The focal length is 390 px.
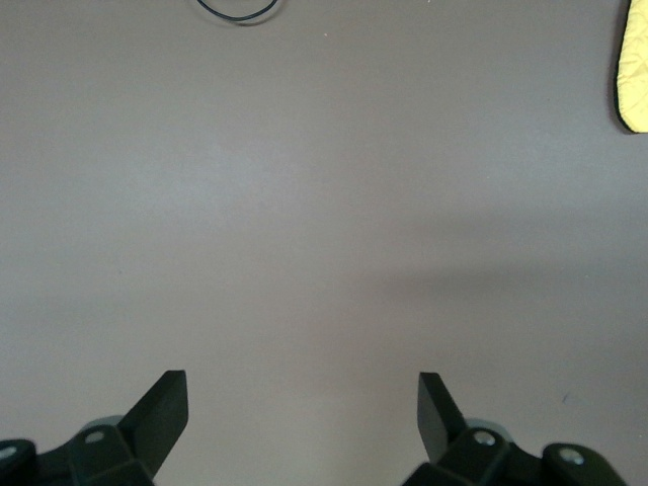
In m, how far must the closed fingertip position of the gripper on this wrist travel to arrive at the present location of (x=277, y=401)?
0.533

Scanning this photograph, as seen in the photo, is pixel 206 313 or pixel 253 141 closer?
pixel 253 141

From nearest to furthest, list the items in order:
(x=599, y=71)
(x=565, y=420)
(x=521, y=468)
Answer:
(x=521, y=468), (x=599, y=71), (x=565, y=420)

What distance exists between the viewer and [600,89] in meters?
0.572

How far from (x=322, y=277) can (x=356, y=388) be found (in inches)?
7.63

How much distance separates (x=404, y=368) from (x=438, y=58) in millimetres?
481

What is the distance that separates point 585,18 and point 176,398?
2.331ft

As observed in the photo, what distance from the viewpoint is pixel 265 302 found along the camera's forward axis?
63.2 centimetres

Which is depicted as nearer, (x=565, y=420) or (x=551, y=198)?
(x=551, y=198)

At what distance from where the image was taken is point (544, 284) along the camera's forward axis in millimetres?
612

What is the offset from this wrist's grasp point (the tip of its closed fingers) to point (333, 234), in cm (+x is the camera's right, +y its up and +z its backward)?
(2.0, 8.2, -44.9)

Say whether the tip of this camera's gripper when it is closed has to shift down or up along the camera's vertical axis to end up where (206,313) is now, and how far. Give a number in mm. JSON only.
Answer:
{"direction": "down", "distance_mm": 45}

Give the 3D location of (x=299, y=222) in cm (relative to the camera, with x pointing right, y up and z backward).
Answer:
(-4.4, 3.9, -61.3)

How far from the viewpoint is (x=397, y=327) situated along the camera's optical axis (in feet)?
2.065

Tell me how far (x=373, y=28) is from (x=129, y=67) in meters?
0.373

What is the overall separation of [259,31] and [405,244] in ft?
1.272

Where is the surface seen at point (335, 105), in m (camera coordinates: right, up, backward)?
(0.013, 0.213, -0.589)

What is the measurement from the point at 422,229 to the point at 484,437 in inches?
20.19

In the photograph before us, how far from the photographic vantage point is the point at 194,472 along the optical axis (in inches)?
26.73

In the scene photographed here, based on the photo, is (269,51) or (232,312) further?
(232,312)

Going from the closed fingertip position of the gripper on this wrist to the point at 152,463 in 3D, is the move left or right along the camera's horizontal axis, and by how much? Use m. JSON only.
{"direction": "left", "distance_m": 0.044}

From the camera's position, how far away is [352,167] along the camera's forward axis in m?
0.599

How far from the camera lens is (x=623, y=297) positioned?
611mm

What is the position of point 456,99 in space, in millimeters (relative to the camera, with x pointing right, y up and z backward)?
(192, 220, -581)

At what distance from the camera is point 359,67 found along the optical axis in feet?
1.904

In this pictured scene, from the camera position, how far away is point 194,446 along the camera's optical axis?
672 mm

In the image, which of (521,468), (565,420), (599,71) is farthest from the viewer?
(565,420)
